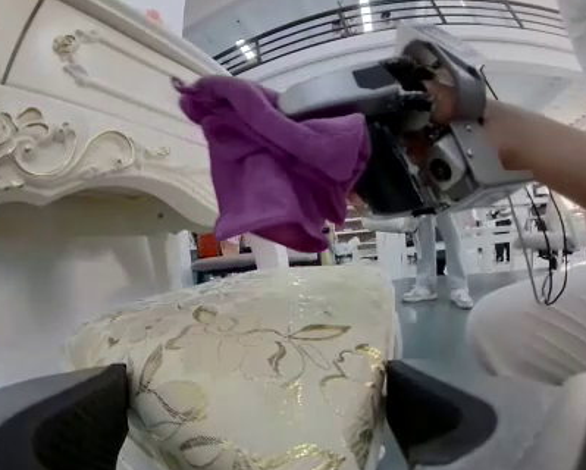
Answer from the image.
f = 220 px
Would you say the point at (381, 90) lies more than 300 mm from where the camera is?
no
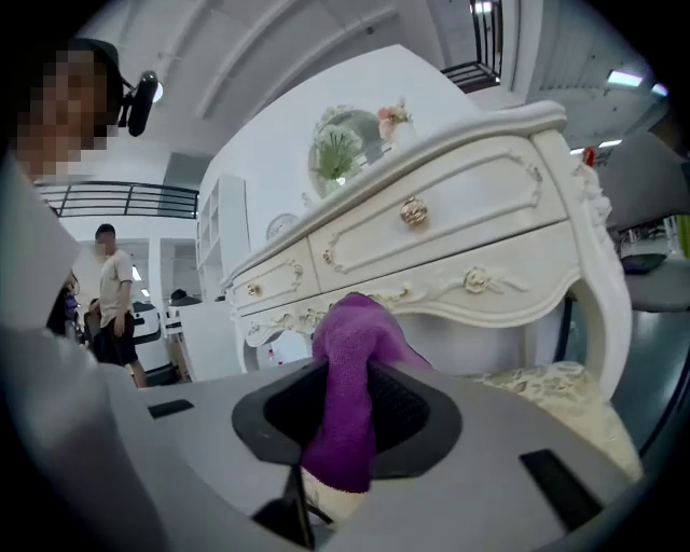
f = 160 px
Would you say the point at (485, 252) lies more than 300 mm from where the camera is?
no
